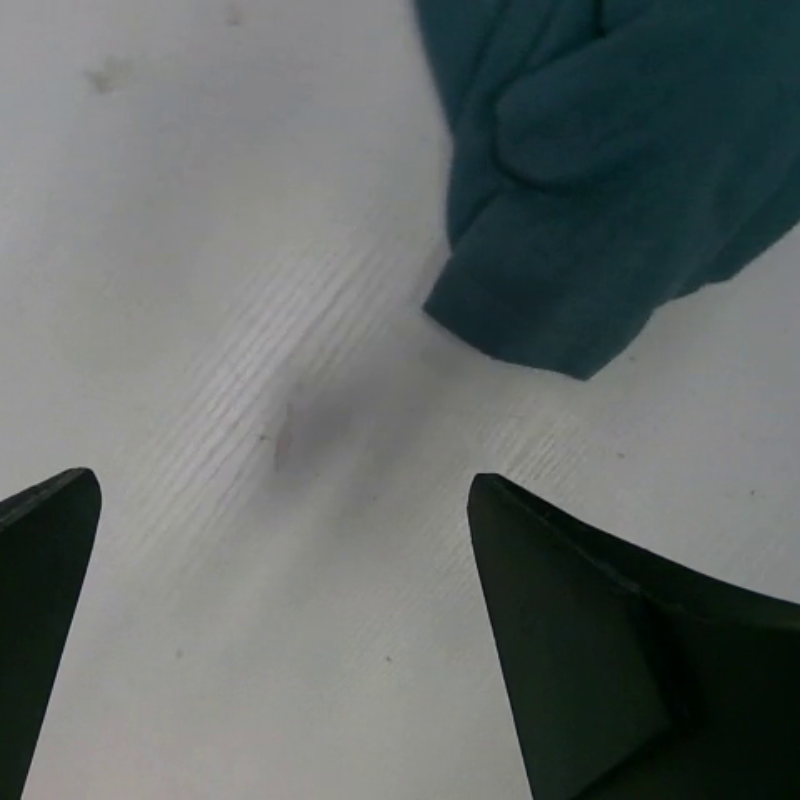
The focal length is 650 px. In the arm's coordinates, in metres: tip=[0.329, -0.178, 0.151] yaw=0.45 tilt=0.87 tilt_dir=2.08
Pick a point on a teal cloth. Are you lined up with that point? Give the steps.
Teal cloth: at (614, 167)
Going straight down, the gripper lands at: (316, 446)
Error right in the picture ≈ 0.101 m
Error up in the picture ≈ 0.097 m
Picture right, in the arm's axes = (cos(yaw), sin(yaw)) = (cos(0.45), sin(0.45)) = (0.900, 0.435)
Picture up, in the arm's axes = (-sin(yaw), cos(yaw)) = (-0.435, 0.900)
Move = error right × picture right + error up × picture up = 0.101 × (0.900, 0.435) + 0.097 × (-0.435, 0.900) = (0.049, 0.131) m
Target = tip + move = (0.329, -0.178) + (0.049, 0.131) = (0.378, -0.047) m
Distance to move = √(0.049² + 0.131²) = 0.140 m
Lined up (within 0.02 m)? 0.140 ≥ 0.02, so no
